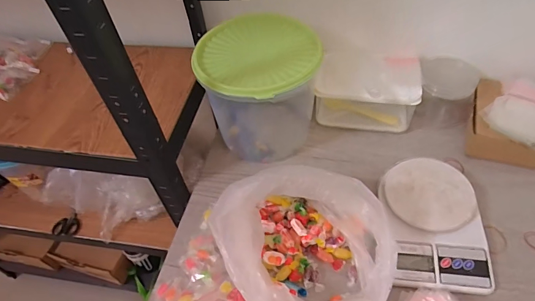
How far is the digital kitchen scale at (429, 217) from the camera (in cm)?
54.7
